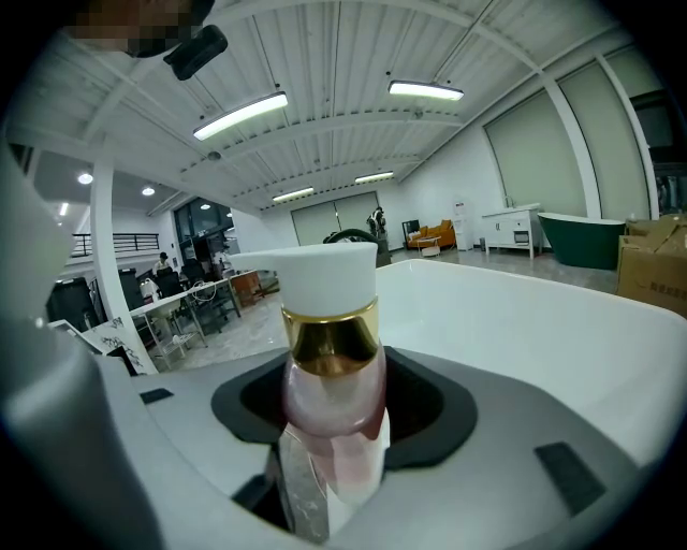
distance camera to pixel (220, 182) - 2.7 m
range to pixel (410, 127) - 2.5 m
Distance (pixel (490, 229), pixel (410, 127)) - 2.5 m
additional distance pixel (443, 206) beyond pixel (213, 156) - 2.3 m
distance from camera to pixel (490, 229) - 2.3 m
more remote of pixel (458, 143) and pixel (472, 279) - pixel (458, 143)
